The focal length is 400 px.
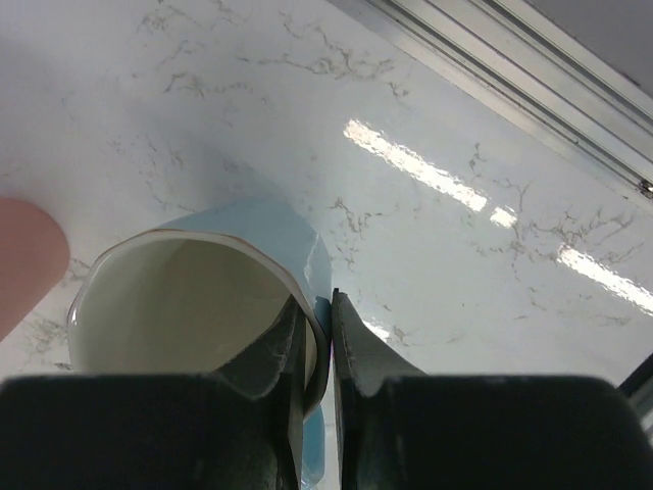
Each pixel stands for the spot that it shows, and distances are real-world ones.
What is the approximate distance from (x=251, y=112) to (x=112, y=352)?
0.453 ft

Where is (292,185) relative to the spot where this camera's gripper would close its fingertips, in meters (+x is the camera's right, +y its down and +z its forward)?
(-0.017, -0.056, 0.081)

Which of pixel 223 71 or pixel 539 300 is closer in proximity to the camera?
pixel 223 71

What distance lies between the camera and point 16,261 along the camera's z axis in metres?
0.19

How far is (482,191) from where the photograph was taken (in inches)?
9.26

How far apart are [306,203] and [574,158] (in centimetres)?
16.0

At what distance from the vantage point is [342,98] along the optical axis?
21.4 centimetres

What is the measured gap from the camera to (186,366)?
0.544ft

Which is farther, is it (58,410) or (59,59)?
(59,59)

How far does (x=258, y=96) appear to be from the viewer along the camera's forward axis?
0.697 ft

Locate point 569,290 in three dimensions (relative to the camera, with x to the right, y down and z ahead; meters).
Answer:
(0.162, 0.029, 0.261)

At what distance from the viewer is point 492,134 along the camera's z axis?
0.735ft

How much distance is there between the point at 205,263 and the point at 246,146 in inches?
2.77

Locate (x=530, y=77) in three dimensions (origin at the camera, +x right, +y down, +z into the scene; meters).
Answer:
(0.112, -0.092, 0.216)

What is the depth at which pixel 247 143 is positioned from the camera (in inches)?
8.70

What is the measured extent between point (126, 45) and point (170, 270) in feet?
0.41

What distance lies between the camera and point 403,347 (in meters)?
0.27

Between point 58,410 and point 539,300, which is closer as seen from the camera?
point 58,410

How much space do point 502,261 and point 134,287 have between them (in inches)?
8.34

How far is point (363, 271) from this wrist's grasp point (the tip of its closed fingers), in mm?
105

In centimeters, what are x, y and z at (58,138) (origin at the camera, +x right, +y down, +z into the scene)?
(-14.6, -5.9, 21.7)

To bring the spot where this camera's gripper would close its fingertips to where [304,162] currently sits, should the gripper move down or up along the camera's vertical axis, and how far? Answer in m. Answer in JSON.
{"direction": "up", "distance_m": 0.068}

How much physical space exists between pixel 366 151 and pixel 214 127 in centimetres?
8.5

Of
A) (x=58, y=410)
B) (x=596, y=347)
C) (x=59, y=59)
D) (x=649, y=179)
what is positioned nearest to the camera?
(x=58, y=410)

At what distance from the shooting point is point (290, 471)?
7.1cm

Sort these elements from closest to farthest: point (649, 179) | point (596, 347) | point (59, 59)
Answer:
point (59, 59), point (649, 179), point (596, 347)

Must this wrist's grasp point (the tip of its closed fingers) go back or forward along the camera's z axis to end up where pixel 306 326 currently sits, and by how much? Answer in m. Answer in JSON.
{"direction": "back", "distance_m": 0.032}
